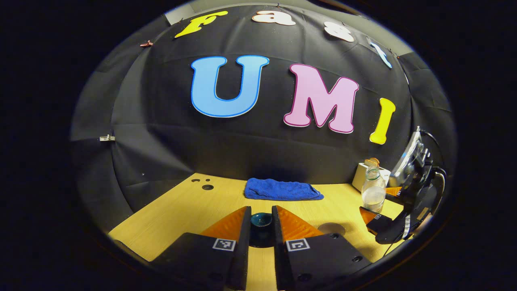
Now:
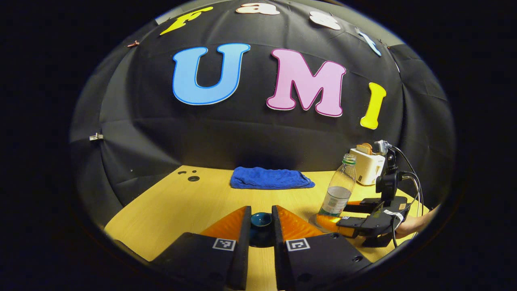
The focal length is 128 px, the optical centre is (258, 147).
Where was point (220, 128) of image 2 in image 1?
[237, 141]
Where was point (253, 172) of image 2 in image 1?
[265, 184]
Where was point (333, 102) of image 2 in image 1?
[345, 119]
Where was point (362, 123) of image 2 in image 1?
[371, 139]
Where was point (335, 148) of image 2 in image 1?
[344, 162]
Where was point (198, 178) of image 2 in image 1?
[211, 186]
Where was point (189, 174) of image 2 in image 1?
[203, 183]
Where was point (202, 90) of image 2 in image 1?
[222, 102]
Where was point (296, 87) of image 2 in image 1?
[312, 104]
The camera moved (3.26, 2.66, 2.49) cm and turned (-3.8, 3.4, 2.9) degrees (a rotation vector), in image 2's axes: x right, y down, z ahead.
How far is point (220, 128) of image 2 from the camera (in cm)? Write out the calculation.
In image 1: (237, 141)
Lens distortion: small
Without the rotation = (237, 141) rotated by (3.8, -3.4, -2.9) degrees = (228, 134)
Shift in x = 228 − 220 = 8 px, too small to triangulate
Depth ≈ 50.1 cm
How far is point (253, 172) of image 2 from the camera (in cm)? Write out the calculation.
In image 1: (265, 184)
Lens distortion: too large to triangulate
Depth ≈ 56.5 cm
